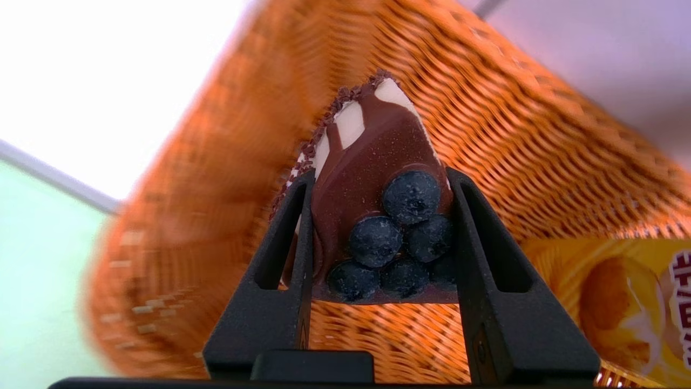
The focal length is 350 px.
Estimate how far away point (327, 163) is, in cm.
8.9
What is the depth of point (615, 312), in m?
0.150
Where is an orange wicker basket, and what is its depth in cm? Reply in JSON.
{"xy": [574, 180], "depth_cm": 19.8}
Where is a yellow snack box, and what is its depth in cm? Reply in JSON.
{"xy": [617, 280], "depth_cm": 15.2}
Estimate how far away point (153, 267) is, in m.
0.131
